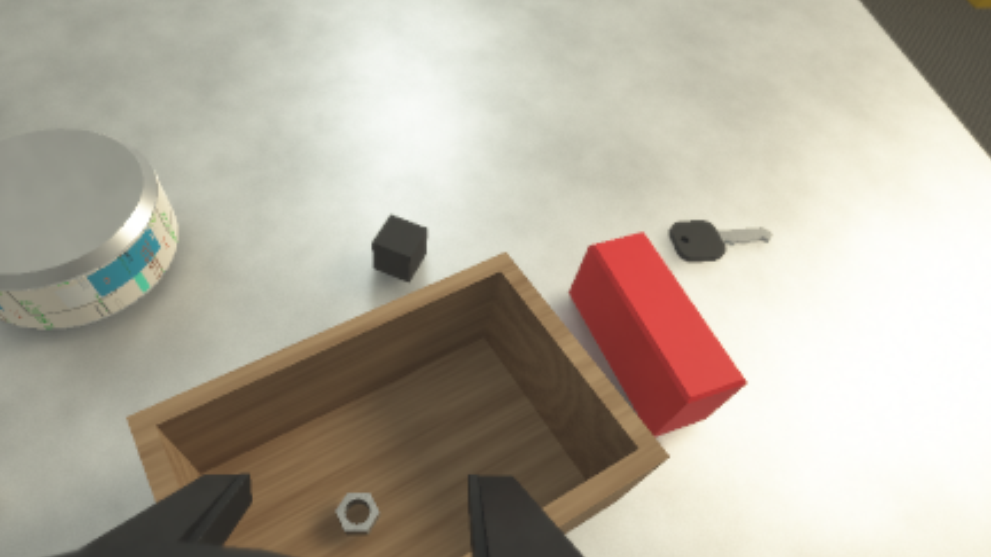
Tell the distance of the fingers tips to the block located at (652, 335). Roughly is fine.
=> 5 inches
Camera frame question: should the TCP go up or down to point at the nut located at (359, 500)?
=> down
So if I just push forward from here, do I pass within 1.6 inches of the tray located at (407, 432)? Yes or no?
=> yes
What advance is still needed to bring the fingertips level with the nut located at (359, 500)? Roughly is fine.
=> 2 inches
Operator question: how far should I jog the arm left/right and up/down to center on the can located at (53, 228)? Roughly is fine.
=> left by 5 inches, up by 2 inches
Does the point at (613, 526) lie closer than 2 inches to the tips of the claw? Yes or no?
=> no
